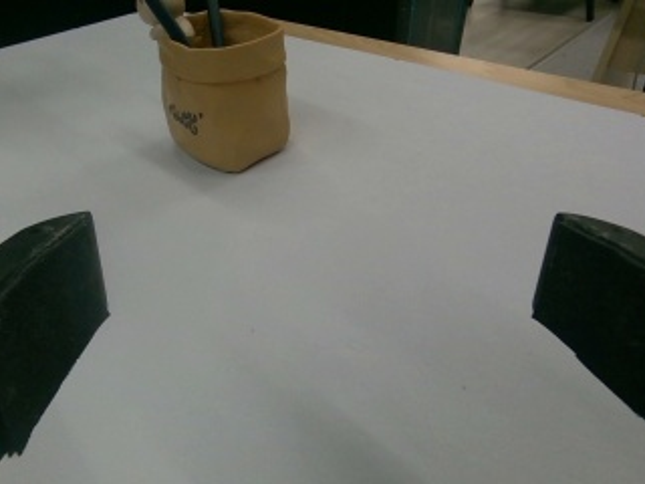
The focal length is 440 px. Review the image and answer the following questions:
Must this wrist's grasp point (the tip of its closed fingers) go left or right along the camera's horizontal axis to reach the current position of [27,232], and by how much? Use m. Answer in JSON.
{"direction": "left", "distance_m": 0.054}

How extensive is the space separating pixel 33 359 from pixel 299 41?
469mm

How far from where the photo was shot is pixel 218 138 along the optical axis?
0.255 m

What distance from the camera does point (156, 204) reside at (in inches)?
9.83

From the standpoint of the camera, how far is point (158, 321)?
0.185m

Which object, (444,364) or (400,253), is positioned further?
(400,253)

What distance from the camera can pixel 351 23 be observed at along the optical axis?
1.475 metres

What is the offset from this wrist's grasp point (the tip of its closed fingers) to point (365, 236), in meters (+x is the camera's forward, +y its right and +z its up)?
(0.113, 0.020, 0.009)

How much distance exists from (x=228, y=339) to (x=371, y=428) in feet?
0.217

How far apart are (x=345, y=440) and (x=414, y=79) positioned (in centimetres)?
32.1

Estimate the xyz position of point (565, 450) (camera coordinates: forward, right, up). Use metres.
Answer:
(0.144, 0.077, -0.067)

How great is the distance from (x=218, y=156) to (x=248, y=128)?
26 mm

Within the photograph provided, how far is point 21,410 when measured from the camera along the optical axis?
0.060 m

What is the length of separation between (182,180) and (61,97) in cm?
20.0

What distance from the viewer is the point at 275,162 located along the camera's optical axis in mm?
284

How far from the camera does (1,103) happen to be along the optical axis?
36.6cm

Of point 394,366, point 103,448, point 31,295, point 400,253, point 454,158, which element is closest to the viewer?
point 31,295

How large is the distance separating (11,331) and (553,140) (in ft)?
1.050

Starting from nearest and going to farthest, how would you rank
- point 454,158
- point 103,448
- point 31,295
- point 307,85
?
1. point 31,295
2. point 103,448
3. point 454,158
4. point 307,85

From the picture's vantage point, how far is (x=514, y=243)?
8.68 inches

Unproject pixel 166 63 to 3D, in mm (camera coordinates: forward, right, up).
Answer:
(247, -91, 103)

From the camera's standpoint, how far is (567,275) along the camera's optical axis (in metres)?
0.082

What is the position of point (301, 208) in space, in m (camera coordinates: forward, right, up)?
(0.246, -0.012, 0.019)

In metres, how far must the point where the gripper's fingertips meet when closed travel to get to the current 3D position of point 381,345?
0.075

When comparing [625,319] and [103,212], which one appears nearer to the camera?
[625,319]

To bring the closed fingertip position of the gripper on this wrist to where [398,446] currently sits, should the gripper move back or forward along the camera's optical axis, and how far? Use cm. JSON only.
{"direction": "forward", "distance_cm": 3.2}
